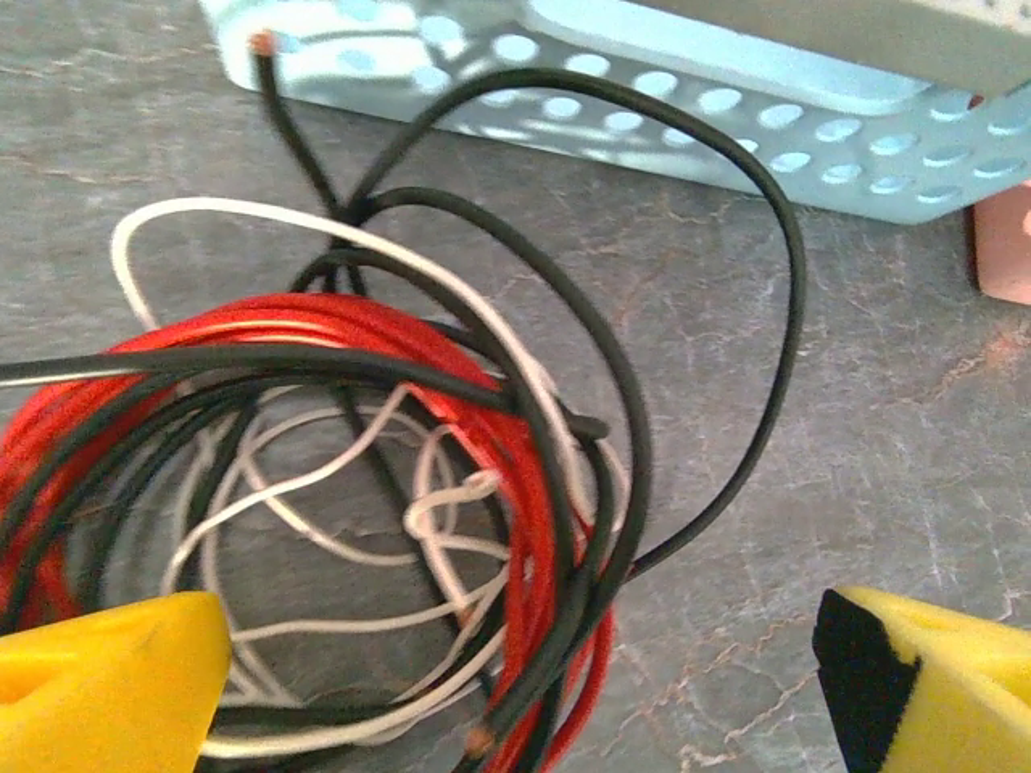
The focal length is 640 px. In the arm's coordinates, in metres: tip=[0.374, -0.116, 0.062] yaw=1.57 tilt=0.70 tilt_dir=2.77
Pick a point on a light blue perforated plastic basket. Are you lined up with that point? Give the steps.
Light blue perforated plastic basket: pixel (861, 140)
Going straight down, the gripper lands at: (496, 610)
Offset right in the picture: about 0.082 m
Offset up in the picture: about 0.094 m
Picture right, in the arm's axes = (cos(yaw), sin(yaw)) = (cos(1.57), sin(1.57)) = (0.001, 1.000)
Picture up, in the arm's axes = (-sin(yaw), cos(yaw)) = (-1.000, 0.001)
Move = offset right * picture right + offset up * picture up = 0.082 * (0.001, 1.000) + 0.094 * (-1.000, 0.001) = (-0.094, 0.082) m
New position = tip + move = (0.374, -0.116) + (-0.094, 0.082) = (0.280, -0.034) m
Length of the move = sqrt((-0.094)^2 + 0.082^2) = 0.125 m
Lined up (within 0.02 m)? 0.125 >= 0.02, so no
